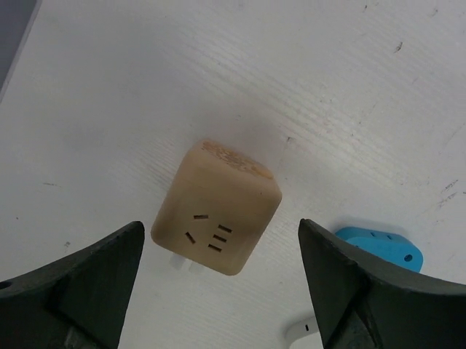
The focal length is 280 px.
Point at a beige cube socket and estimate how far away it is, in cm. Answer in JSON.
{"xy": [217, 207], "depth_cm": 14.6}
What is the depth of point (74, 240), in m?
0.215
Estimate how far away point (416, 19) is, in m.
0.174
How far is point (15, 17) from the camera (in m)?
0.175
